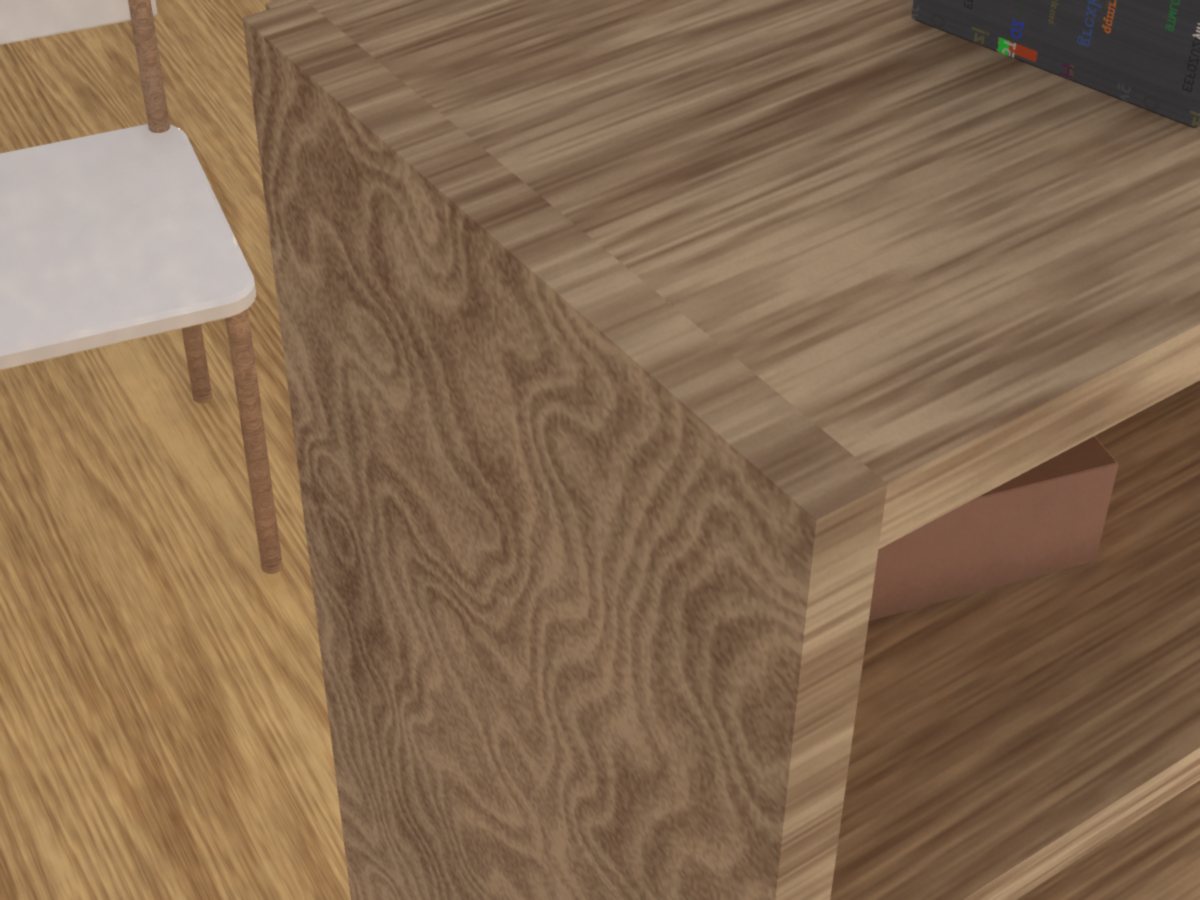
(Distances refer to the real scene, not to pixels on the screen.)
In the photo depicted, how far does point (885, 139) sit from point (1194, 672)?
0.167 m

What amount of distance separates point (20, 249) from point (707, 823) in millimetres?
2177

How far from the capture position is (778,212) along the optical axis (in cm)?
37.6

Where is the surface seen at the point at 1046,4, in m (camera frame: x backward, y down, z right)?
(-0.406, -0.090, 0.090)

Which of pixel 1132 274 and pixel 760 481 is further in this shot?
pixel 1132 274

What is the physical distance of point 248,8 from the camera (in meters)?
3.796

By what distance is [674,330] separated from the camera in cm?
34.7

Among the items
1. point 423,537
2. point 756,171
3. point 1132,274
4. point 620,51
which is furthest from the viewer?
point 423,537

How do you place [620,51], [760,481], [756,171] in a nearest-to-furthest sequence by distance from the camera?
[760,481]
[756,171]
[620,51]

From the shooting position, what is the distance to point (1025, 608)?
0.496 metres

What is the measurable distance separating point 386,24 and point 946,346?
152mm

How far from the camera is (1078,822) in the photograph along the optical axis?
44.6 centimetres

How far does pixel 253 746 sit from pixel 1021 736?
2.056 m

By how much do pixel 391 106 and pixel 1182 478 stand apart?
0.248 m

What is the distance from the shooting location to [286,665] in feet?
8.308

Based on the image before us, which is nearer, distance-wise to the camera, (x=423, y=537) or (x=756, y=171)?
(x=756, y=171)

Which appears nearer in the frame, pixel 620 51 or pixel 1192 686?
pixel 620 51

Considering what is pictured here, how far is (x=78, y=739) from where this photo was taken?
2438mm

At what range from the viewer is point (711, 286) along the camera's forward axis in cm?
35.8

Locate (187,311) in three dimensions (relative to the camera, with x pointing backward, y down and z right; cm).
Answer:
(-233.6, -16.2, -48.1)

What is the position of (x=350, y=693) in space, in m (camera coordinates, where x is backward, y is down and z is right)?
(-0.550, 0.067, -0.069)

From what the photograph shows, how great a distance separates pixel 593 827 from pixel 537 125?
0.502 feet

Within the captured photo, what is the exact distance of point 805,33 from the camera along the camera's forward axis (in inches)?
16.77
